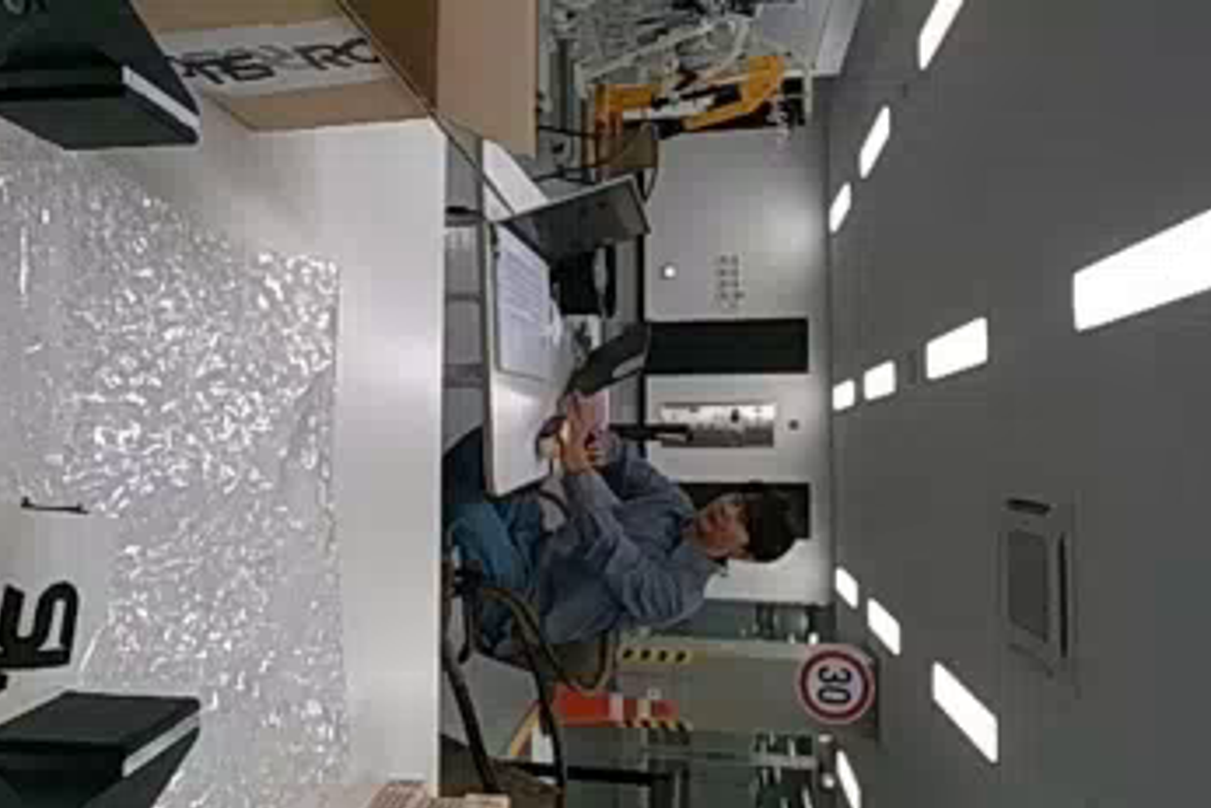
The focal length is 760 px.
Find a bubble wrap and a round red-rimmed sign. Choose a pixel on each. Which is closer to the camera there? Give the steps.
Bubble wrap: pixel (134, 365), depth ≈ 25.4 cm
Round red-rimmed sign: pixel (834, 680), depth ≈ 459.4 cm
Compare the depths: 25.4 < 459.4
Closer: bubble wrap
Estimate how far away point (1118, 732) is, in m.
3.154
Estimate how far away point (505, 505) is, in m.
2.050
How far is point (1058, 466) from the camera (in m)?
3.670
